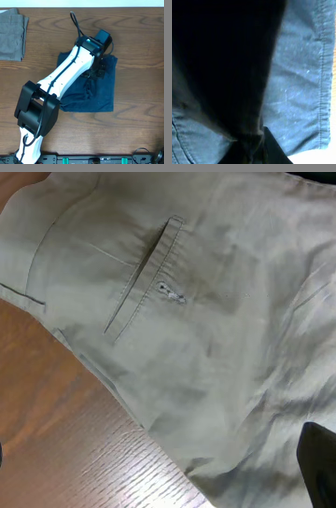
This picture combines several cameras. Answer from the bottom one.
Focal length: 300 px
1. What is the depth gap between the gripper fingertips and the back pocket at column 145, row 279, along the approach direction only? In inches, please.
About 6 in.
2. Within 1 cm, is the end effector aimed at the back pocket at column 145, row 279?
Nope.
